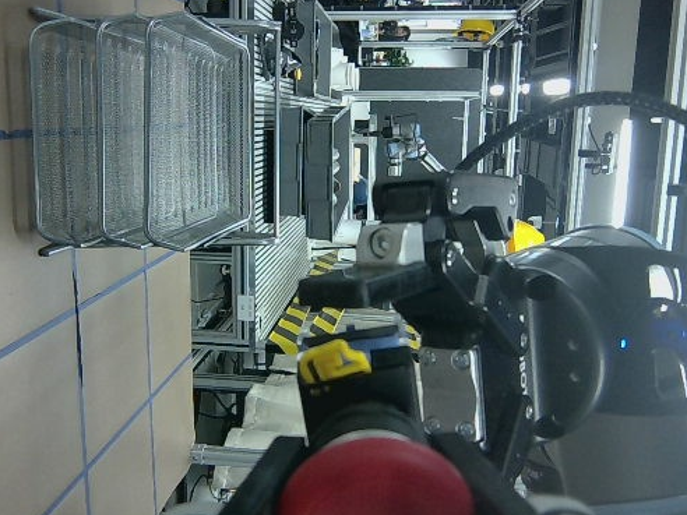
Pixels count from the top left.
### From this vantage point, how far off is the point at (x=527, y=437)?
9.1in

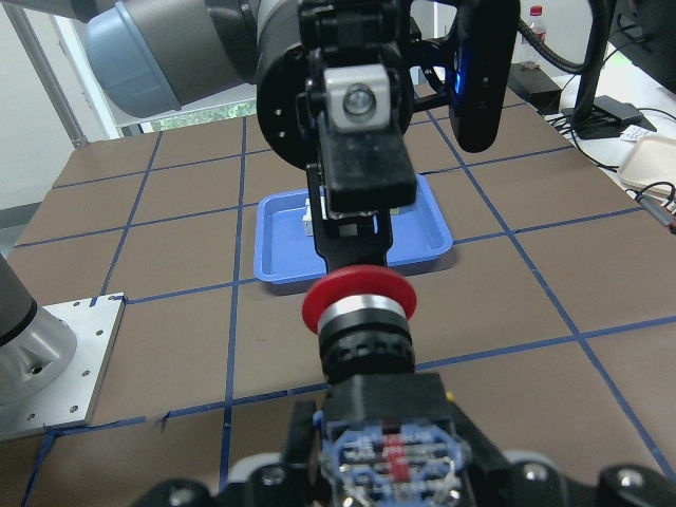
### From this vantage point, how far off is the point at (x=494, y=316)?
27.8in

